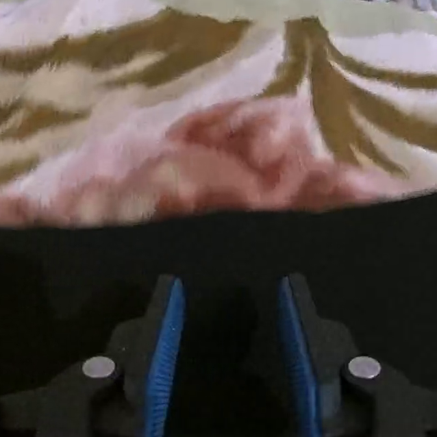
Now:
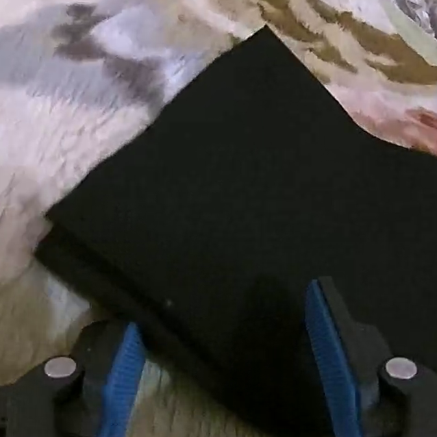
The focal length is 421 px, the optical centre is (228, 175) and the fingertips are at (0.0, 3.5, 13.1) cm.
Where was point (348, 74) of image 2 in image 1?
[74, 125]
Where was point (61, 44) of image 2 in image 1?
out of view
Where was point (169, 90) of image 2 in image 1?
out of view
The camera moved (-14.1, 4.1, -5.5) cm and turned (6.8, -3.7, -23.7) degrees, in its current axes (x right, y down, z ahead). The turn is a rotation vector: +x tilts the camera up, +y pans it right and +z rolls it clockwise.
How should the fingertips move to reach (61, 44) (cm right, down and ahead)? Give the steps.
Same point in image 1: out of view, so can't triangulate
Depth by eye ≈ 15.4 cm
Right of the camera ≈ -6.7 cm
Down from the camera ≈ -5.3 cm
From the fingertips = (right, down, depth) − fingertips = (-6.7, -5.3, 15.4) − (0.0, 3.5, 13.1) = (-6.7, -8.8, 2.3) cm
Between the fingers? no
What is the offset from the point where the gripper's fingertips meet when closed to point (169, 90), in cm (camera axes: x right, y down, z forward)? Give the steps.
Same point in image 1: out of view, so can't triangulate
Depth by eye ≈ 14.9 cm
Right of the camera = (x − centre x) × depth ÷ focal length = (169 − 228) × 14.9 ÷ 421 = -2.1 cm
Down from the camera = (y − centre y) × depth ÷ focal length = (90 − 175) × 14.9 ÷ 421 = -3.0 cm
From the fingertips = (right, down, depth) − fingertips = (-2.1, -3.0, 14.9) − (0.0, 3.5, 13.1) = (-2.1, -6.5, 1.8) cm
Between the fingers? no
